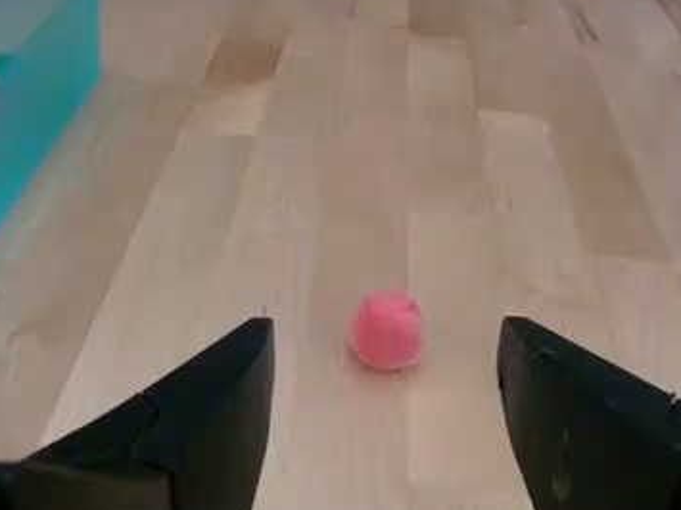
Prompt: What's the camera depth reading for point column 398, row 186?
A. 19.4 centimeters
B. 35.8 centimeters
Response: B.

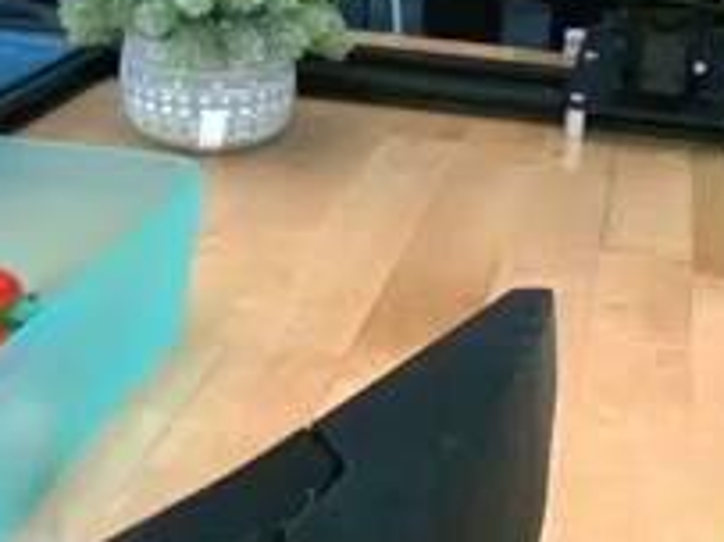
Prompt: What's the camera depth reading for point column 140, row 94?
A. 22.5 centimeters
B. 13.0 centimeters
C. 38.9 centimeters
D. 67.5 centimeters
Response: D.

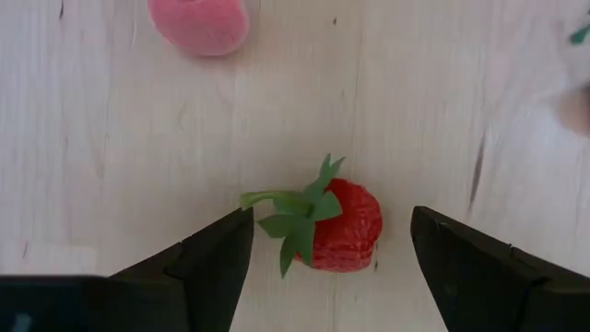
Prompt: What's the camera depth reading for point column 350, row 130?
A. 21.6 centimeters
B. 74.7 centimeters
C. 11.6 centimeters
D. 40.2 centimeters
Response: C.

